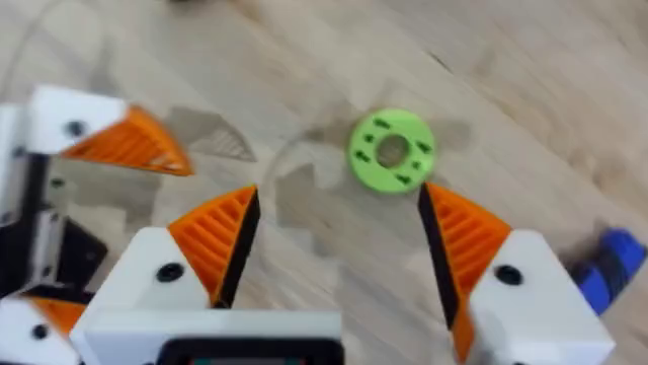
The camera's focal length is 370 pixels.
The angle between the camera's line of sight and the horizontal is 83°.
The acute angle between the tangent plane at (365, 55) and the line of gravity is 90°.
